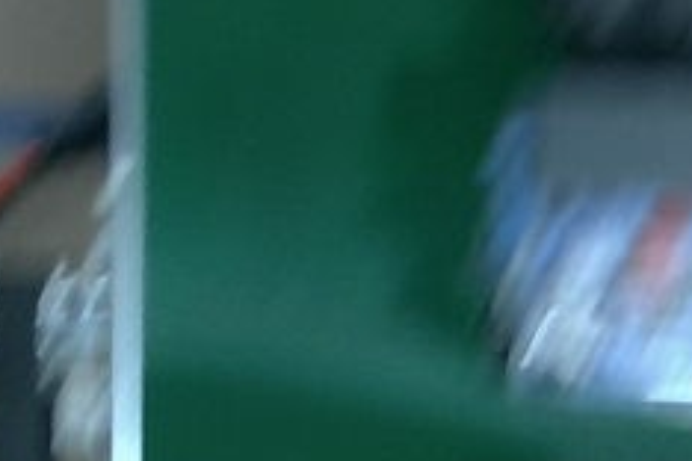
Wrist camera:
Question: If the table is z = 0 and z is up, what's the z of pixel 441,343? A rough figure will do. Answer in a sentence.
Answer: Relative to the table, the height of pixel 441,343 is 77 mm.

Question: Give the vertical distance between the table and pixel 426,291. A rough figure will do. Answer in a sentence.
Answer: Measured up from the table, pixel 426,291 is at 77 mm.

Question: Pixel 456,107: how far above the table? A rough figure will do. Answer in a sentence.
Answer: Relative to the table, the height of pixel 456,107 is 77 mm.

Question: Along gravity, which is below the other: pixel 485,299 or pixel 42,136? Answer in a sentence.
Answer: Of pixel 485,299 and pixel 42,136, pixel 42,136 is lower.

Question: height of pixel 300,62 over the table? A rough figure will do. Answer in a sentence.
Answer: Pixel 300,62 is 76 mm above the table.

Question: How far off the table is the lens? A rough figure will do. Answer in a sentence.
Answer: The lens's height over the table is 264 mm.

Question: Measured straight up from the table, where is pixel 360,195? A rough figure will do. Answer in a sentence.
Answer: Pixel 360,195 is 76 mm above the table.

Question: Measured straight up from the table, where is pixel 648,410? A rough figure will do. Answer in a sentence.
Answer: Relative to the table, the height of pixel 648,410 is 78 mm.

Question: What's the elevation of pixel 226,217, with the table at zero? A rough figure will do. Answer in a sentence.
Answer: Relative to the table, the height of pixel 226,217 is 76 mm.

